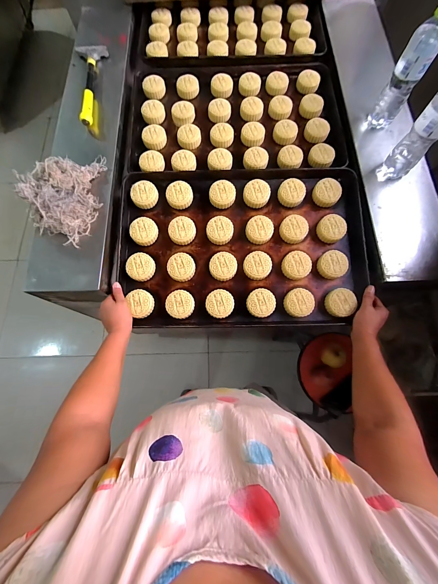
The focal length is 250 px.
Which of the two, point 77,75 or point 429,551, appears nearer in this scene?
point 429,551

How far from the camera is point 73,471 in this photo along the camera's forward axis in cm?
26.6

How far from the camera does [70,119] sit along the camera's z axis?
0.73 metres

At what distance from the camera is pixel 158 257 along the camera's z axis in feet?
2.07

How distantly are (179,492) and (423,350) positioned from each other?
1064 millimetres

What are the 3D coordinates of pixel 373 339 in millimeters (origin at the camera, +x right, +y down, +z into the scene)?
(317, 98, 510)

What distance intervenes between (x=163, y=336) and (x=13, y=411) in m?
0.96

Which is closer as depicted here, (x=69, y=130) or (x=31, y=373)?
(x=69, y=130)

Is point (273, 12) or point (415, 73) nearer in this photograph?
point (415, 73)

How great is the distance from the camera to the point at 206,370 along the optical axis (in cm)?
136.9

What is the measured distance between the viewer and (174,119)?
73.4 cm

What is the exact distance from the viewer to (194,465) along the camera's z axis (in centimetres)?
25.5

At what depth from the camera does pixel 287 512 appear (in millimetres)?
204

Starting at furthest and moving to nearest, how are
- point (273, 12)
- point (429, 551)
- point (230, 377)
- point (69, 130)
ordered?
point (230, 377) > point (273, 12) > point (69, 130) > point (429, 551)

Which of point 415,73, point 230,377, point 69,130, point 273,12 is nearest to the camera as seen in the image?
point 415,73

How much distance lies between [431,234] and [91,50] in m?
1.09

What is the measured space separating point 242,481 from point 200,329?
1166 millimetres

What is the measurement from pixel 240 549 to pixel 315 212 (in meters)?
0.65

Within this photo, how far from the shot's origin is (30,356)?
4.878ft

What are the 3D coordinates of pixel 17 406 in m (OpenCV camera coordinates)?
(-1.162, 0.658, 1.434)

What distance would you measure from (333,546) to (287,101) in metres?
0.93

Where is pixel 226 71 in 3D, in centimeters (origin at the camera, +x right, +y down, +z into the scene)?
(2.2, -68.4, 77.1)

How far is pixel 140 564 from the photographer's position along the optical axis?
172 mm
